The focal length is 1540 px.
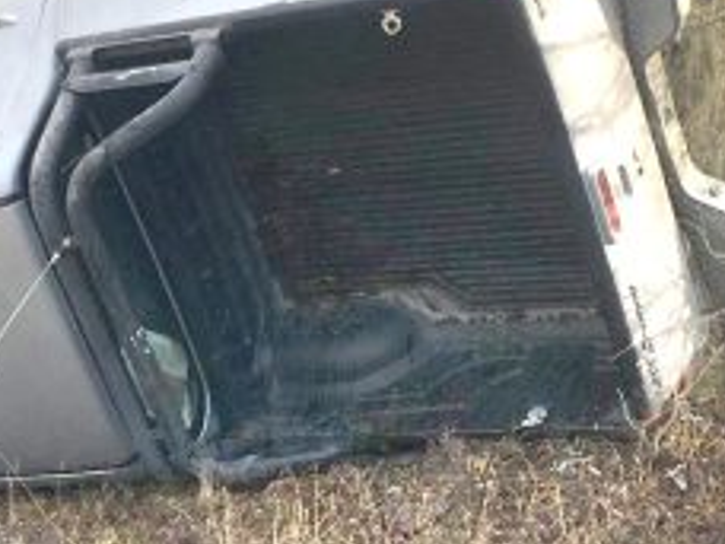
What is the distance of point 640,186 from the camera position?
4749 mm

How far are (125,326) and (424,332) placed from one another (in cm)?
123

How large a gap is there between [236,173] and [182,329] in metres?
0.58

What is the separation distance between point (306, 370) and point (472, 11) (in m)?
1.47

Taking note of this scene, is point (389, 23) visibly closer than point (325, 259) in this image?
Yes

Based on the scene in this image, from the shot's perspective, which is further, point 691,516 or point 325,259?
point 325,259

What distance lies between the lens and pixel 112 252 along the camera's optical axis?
4.73 metres

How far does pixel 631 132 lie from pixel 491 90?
0.42m

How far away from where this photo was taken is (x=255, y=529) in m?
4.77

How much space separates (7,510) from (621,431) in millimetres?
2015

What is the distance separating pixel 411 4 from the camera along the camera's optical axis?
4.27 m

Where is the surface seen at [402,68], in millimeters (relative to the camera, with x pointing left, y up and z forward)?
(-121, 635, 4854)

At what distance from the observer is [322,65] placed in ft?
16.2

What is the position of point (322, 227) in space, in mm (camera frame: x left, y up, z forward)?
(140, 155, 5397)

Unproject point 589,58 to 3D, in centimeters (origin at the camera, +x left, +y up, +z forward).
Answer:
(-64, 62, 456)

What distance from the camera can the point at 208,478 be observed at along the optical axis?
4863 mm

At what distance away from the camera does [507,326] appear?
535 centimetres

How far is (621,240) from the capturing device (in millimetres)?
4563

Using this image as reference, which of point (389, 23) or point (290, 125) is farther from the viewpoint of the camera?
point (290, 125)

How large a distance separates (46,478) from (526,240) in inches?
68.9

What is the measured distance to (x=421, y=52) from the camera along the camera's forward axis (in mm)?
4786
